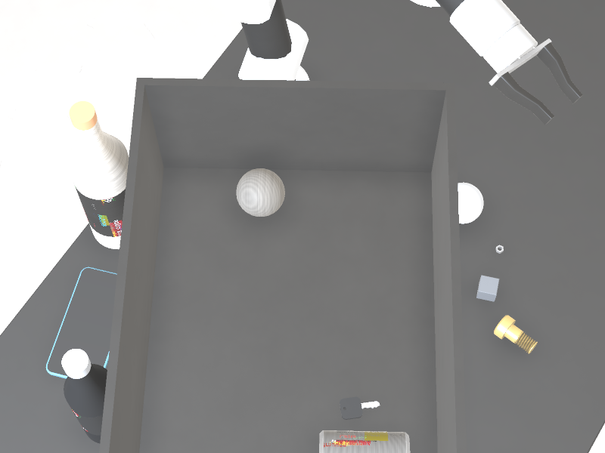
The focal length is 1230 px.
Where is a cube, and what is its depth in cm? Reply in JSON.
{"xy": [488, 288], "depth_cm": 162.9}
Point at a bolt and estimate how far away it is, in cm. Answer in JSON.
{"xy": [514, 334], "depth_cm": 160.0}
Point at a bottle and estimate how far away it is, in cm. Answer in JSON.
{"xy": [85, 391], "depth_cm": 141.6}
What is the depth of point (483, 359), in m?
1.61
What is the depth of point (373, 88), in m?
1.54
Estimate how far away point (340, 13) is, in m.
1.85
